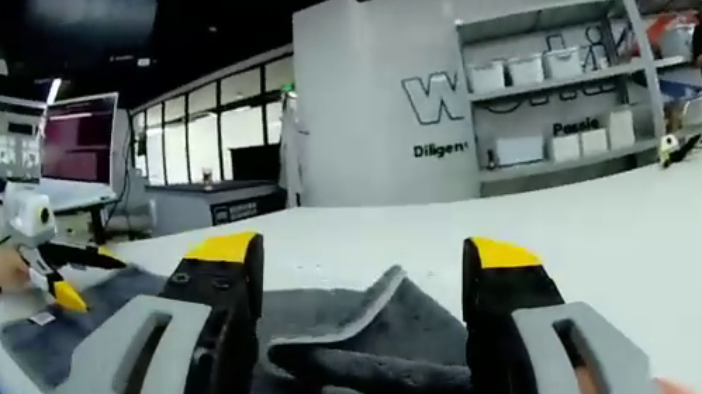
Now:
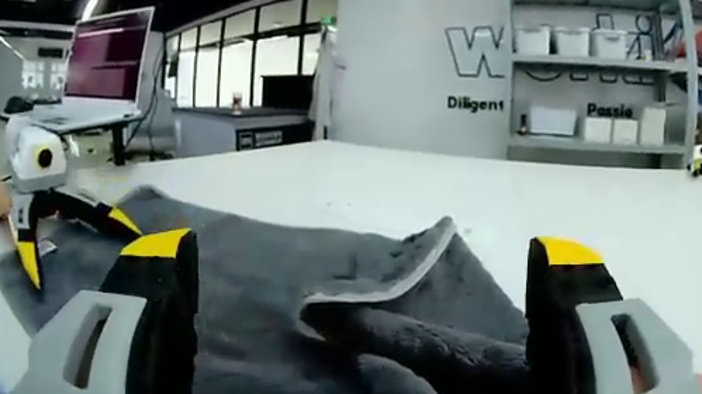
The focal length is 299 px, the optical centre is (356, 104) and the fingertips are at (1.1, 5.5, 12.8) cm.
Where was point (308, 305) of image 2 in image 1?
[271, 348]
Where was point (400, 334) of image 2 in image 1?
[351, 366]
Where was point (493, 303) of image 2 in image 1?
[452, 335]
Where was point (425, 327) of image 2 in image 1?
[372, 358]
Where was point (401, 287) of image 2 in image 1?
[354, 328]
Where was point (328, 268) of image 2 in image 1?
[297, 321]
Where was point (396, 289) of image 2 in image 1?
[349, 330]
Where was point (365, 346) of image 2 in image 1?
[326, 380]
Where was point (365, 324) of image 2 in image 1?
[322, 361]
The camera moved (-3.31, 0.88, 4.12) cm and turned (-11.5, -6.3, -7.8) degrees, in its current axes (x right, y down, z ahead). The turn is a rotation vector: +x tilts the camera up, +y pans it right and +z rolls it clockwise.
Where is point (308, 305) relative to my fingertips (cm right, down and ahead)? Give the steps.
In image 1: (271, 348)
Lens distortion: too large to triangulate
Estimated depth ≈ 14.9 cm
Right of the camera ≈ -2.9 cm
Down from the camera ≈ 12.1 cm
From the fingertips = (right, down, depth) − fingertips = (-2.9, 12.1, 14.9) − (1.1, 5.5, 12.8) = (-4.0, 6.6, 2.1) cm
Is that point where the fingertips would close? no
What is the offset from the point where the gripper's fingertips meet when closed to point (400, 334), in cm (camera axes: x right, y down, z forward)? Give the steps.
In image 1: (351, 366)
Lens distortion: too large to triangulate
Estimated depth ≈ 13.4 cm
Right of the camera ≈ 2.5 cm
Down from the camera ≈ 13.3 cm
From the fingertips = (right, down, depth) − fingertips = (2.5, 13.3, 13.4) − (1.1, 5.5, 12.8) = (1.4, 7.8, 0.6) cm
Is that point where the fingertips would close? no
